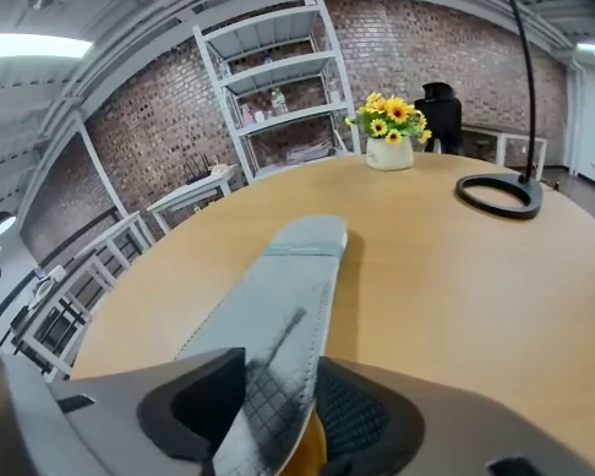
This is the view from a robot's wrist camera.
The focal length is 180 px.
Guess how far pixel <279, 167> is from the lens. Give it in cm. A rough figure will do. 181 centimetres
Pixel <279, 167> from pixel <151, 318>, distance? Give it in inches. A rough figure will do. 71 inches
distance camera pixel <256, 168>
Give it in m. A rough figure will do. 2.12 metres
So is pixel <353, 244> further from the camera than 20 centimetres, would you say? Yep
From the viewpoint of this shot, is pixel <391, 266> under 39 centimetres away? Yep
